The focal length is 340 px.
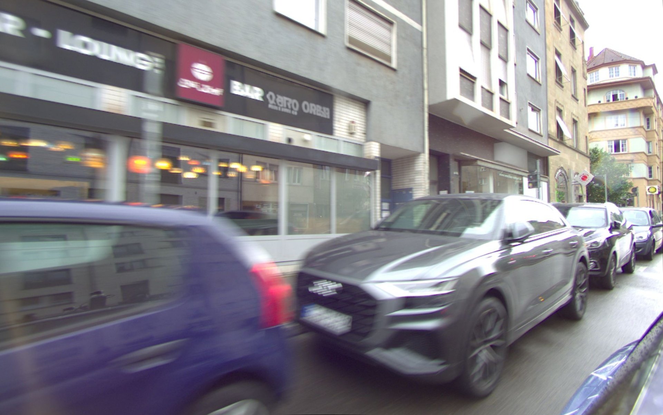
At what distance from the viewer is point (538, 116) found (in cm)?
1880

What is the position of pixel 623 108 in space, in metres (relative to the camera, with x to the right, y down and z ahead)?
(38.52, -11.90, 44.49)

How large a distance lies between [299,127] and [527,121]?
46.3 feet

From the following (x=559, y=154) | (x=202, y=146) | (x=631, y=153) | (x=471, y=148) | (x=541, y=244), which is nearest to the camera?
(x=541, y=244)

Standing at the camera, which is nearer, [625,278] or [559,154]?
[625,278]

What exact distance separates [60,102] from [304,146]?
419 centimetres

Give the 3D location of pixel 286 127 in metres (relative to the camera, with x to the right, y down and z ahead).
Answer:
(-0.91, -1.65, 7.73)

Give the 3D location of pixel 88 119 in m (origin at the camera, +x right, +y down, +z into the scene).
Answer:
(-3.42, -1.16, 4.91)

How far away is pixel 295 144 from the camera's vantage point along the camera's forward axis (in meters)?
7.90

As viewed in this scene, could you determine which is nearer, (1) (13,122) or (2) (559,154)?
(1) (13,122)

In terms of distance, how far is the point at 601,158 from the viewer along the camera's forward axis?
100 ft

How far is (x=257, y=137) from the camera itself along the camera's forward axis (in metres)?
6.67

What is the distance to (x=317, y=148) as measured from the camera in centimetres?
838

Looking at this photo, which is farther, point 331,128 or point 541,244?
point 331,128

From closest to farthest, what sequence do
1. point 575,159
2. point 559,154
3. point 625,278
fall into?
point 625,278 < point 559,154 < point 575,159

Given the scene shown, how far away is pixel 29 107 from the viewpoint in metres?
4.48

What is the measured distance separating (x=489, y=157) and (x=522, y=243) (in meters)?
12.2

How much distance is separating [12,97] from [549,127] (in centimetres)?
2225

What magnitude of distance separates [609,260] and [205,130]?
25.1ft

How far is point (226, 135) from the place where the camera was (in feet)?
20.6

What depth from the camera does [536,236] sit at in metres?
3.73

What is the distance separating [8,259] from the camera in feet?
6.32

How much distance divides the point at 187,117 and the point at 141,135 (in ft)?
3.32
